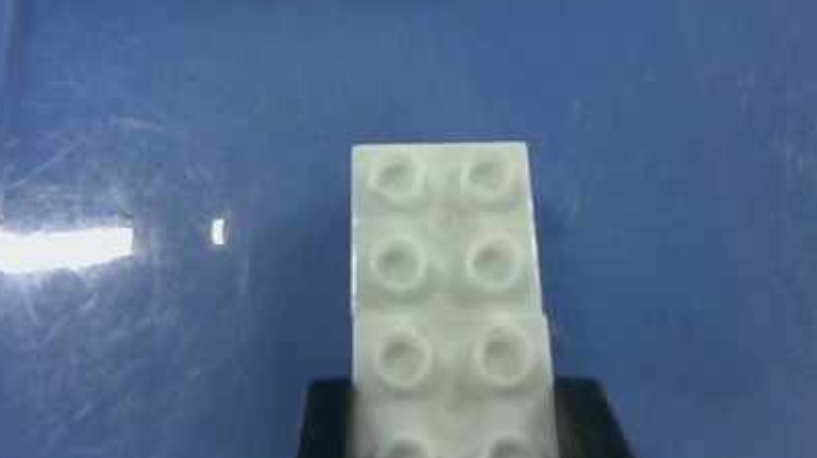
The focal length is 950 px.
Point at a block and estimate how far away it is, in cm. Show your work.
Pixel: (447, 261)
Edge pixels: (352, 339), (548, 336)
Size in the image = √((548 - 352)² + (339 - 336)²) = 196 px
Real size ≈ 3.2 cm
Depth = focal length · real size / size in the image = 950 · 3.2 / 196 = 15.5 cm
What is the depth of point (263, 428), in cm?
16.8
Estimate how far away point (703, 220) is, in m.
0.187
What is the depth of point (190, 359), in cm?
17.4
